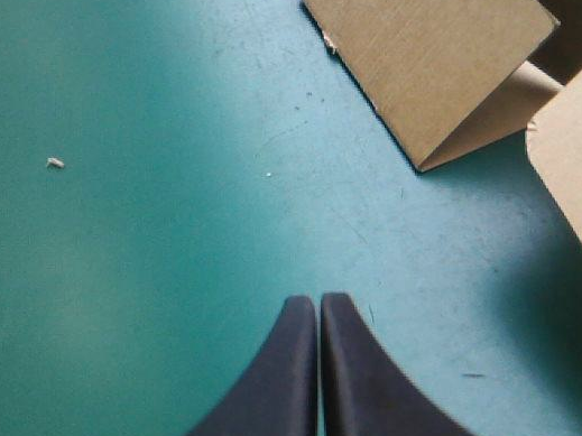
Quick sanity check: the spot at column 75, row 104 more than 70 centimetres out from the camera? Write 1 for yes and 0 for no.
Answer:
0
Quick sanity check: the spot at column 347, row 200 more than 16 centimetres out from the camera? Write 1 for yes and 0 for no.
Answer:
1
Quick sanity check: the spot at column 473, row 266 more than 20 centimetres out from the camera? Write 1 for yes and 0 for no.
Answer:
1
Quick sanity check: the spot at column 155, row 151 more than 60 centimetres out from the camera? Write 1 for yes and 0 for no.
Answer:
0
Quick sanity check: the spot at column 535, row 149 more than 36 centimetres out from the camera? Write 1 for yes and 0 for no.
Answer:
0
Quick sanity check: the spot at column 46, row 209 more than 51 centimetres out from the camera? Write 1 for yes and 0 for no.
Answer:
0
